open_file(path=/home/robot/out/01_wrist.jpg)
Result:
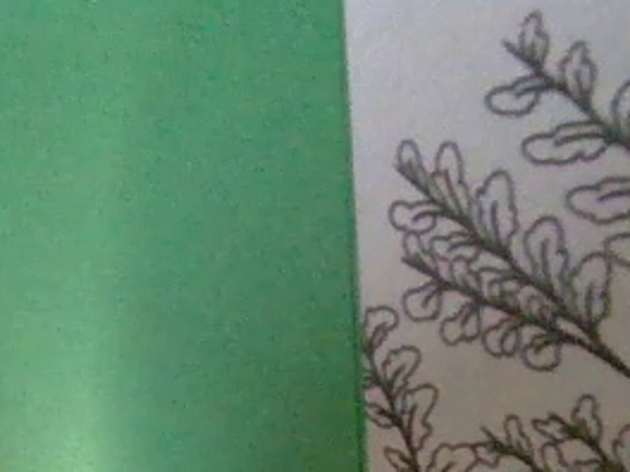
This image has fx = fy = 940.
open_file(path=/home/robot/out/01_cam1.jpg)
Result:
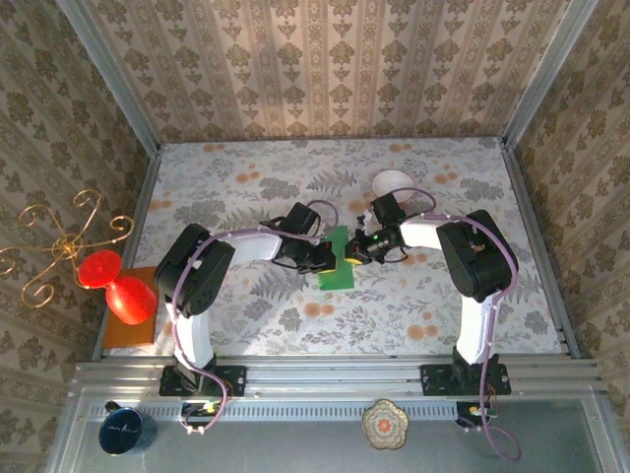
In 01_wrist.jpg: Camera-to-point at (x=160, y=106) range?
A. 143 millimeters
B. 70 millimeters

B

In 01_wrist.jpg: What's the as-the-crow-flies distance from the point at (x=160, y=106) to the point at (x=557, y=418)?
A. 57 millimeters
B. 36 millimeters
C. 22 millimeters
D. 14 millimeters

B

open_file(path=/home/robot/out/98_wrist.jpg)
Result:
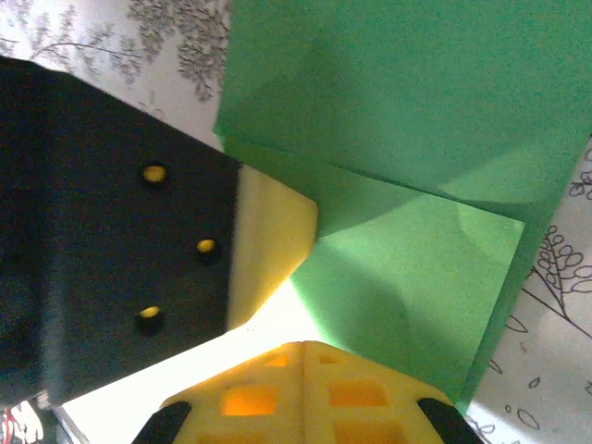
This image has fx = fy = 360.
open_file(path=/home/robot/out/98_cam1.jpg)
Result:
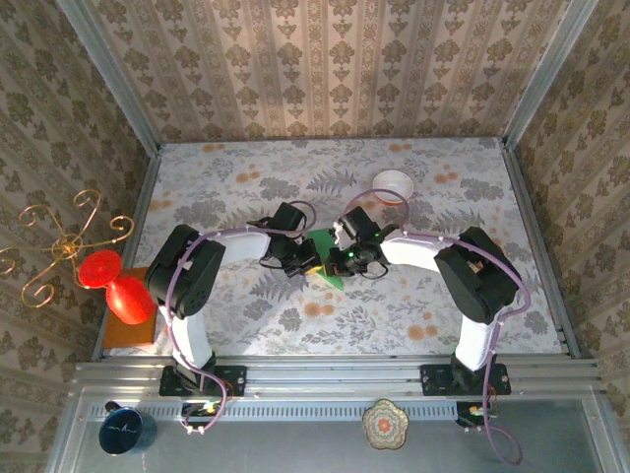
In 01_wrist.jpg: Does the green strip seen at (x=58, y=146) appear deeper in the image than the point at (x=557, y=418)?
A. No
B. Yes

B

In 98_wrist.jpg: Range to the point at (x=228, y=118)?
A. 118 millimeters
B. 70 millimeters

A

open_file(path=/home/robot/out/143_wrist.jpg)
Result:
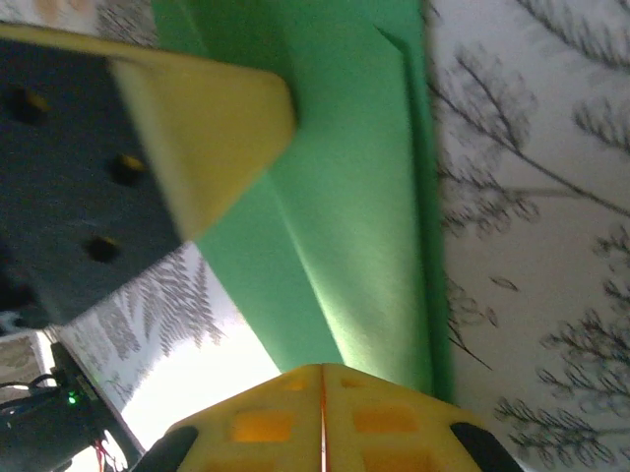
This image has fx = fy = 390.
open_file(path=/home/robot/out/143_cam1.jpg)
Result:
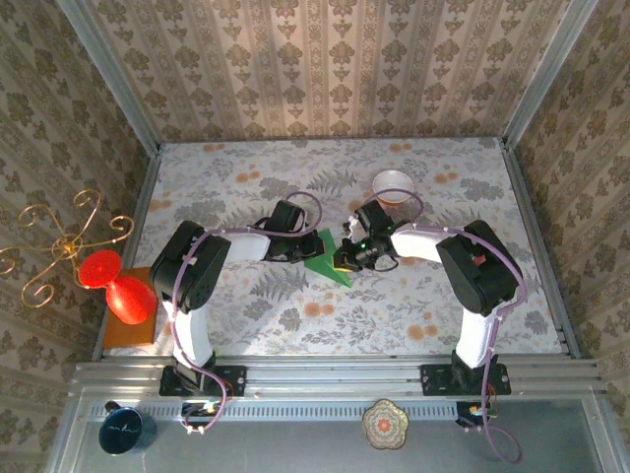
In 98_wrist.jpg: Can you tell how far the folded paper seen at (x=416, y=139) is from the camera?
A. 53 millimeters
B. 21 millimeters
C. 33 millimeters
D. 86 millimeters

D

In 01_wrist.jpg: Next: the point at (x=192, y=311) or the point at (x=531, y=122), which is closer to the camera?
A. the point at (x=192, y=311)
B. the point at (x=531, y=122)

B

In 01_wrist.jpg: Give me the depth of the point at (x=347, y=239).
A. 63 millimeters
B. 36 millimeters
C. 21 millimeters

A

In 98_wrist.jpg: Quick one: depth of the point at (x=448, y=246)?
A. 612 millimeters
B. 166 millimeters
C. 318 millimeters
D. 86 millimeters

D

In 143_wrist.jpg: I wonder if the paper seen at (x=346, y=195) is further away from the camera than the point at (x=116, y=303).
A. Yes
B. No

B

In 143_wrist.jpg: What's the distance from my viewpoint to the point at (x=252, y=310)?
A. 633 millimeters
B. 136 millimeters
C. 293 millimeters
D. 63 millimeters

B

